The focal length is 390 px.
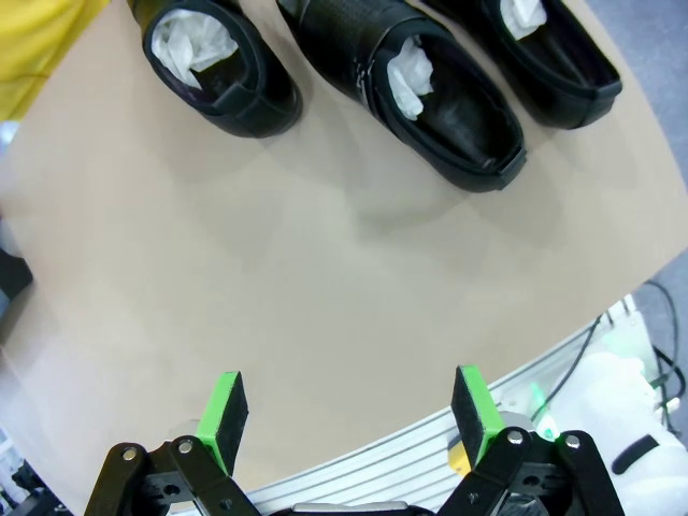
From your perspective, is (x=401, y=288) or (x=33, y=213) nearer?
(x=401, y=288)

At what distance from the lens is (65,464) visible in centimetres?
53.7

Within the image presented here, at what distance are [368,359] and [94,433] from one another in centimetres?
46.5

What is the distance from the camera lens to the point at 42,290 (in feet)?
1.43

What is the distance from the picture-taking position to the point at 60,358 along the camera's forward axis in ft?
1.50

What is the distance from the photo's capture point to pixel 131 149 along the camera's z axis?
1.189 ft

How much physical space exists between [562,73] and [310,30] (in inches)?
7.65

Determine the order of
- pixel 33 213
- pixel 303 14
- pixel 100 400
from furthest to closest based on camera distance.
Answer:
pixel 100 400
pixel 33 213
pixel 303 14

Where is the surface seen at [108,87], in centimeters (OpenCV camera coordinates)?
(-26.3, -19.9, 34.9)

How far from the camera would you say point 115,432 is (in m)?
0.47

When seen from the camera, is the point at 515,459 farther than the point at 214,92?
No

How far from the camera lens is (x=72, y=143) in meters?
0.37

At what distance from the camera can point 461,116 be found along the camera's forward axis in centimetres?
27.1

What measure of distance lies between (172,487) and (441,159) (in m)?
0.24

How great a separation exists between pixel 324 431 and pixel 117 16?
530 mm

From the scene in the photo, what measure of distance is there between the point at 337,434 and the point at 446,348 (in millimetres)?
157

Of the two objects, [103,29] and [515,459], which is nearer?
[515,459]

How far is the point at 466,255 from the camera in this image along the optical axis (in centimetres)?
33.6

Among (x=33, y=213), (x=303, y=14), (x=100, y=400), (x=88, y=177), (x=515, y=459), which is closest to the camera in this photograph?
(x=515, y=459)

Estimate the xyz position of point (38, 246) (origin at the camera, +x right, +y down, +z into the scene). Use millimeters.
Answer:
(-417, -25, 418)

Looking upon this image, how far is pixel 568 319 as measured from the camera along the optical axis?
0.33 m

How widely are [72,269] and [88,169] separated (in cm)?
13.1

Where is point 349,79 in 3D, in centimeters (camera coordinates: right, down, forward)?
(0.5, -13.7, 26.5)
